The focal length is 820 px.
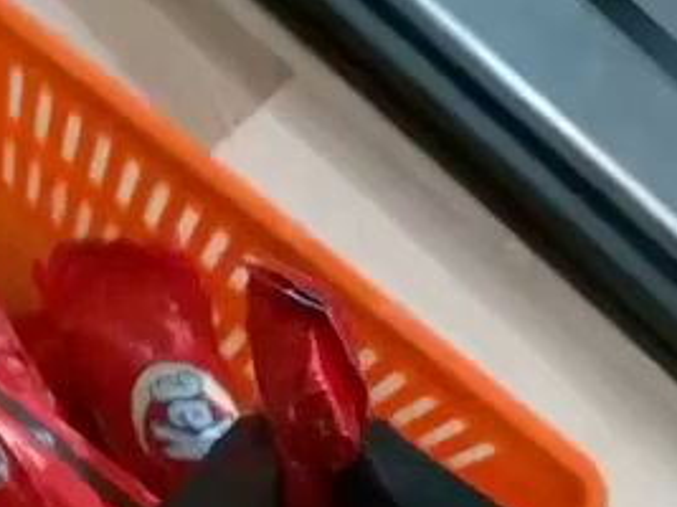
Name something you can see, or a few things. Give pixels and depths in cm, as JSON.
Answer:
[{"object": "red wrapped mini candy bar", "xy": [303, 422], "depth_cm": 9.5}]

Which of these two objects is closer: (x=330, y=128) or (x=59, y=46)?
(x=59, y=46)

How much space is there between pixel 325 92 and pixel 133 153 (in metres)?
0.089

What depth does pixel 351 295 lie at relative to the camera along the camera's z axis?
148 mm

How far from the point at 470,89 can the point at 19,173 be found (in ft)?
0.389

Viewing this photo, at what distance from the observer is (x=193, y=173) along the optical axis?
0.493ft

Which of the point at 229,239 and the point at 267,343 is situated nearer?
the point at 267,343

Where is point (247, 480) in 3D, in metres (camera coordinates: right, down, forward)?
(-0.009, 0.023, 0.083)

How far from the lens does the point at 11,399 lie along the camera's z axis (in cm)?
13.3

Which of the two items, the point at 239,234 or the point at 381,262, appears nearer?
the point at 239,234

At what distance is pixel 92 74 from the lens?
148mm

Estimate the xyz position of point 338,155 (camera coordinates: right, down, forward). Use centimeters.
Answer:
(-0.1, -2.6, 22.6)

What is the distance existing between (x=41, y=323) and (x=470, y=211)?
0.401 ft

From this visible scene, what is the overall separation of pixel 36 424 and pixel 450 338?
0.115 m

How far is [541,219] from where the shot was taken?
0.743 feet

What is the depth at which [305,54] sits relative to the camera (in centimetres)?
23.5

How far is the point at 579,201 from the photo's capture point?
0.226 metres

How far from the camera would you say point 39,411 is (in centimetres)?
13.5
